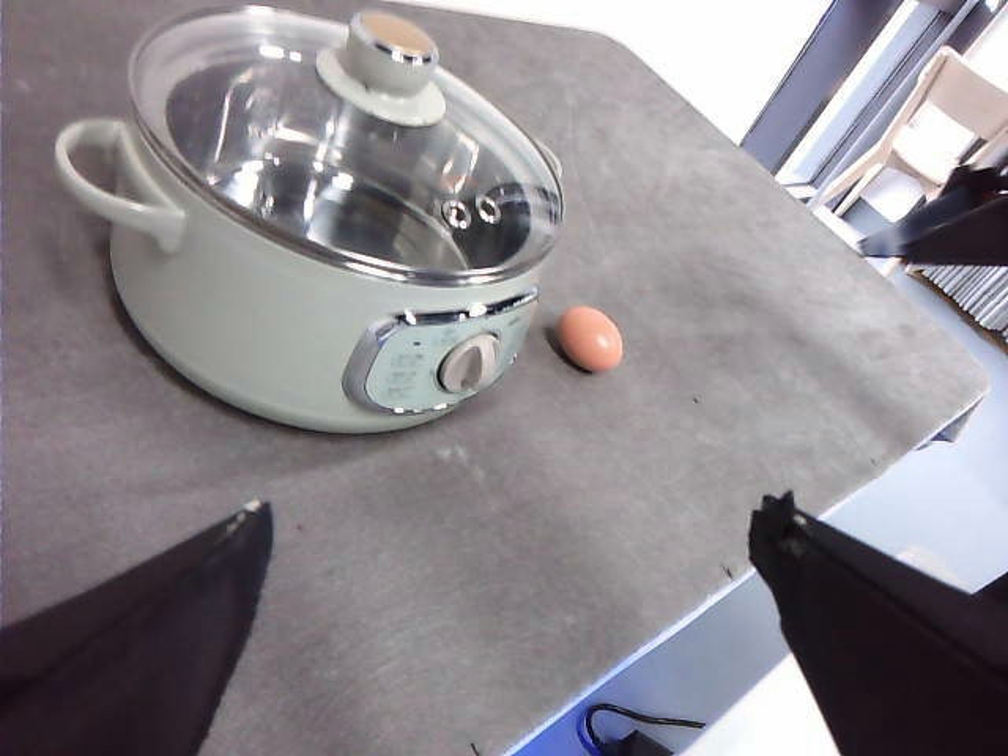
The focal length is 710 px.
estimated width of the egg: 0.058 meters
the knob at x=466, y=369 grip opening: 0.038 meters
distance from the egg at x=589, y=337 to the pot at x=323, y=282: 0.267 meters
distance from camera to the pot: 0.325 meters
